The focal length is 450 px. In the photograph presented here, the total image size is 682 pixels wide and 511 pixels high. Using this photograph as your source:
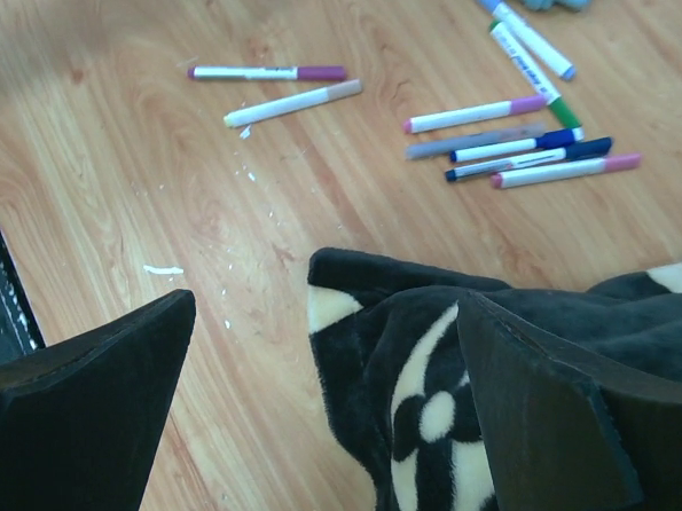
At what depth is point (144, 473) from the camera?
11.7 centimetres

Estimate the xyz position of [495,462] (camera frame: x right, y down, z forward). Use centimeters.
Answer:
(4.0, 5.3, 11.5)

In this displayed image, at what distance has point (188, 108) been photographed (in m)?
0.40

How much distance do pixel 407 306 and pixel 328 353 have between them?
85 millimetres

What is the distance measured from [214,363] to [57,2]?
0.38 metres

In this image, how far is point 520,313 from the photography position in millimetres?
243

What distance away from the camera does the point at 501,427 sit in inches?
4.36

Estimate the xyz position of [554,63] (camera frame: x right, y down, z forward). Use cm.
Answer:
(18.6, -16.8, 38.1)

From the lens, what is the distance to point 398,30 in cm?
40.5

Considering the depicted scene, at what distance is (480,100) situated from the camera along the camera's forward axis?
1.271 ft

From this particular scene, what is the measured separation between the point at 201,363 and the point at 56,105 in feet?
0.90

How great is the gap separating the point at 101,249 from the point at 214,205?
102 millimetres

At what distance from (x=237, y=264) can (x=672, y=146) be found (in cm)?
38.0

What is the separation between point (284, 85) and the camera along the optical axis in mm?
398

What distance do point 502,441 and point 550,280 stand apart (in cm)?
27.7

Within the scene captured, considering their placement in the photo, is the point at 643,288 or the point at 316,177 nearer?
the point at 643,288

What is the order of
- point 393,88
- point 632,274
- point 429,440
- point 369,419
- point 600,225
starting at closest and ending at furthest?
point 429,440, point 369,419, point 632,274, point 600,225, point 393,88

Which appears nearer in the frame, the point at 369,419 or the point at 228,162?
the point at 369,419

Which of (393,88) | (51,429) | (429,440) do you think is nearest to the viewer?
(51,429)

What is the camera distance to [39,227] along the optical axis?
1.249 feet

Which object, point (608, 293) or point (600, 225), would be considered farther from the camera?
point (600, 225)

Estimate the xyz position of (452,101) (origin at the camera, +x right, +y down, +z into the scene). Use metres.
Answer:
(0.098, -0.136, 0.388)

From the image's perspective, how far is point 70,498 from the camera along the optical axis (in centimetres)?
8.5
